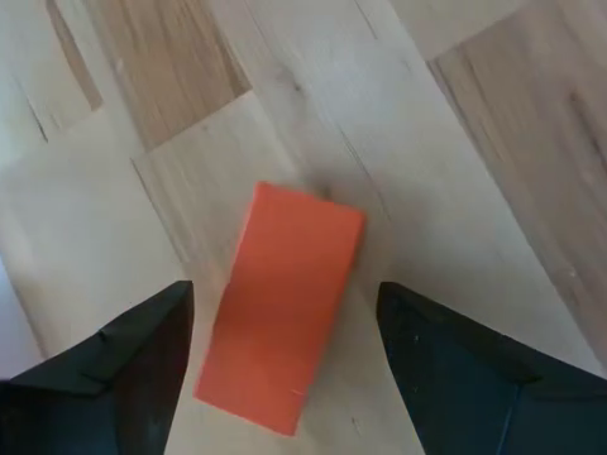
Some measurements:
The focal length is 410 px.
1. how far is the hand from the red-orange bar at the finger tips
0.8 cm
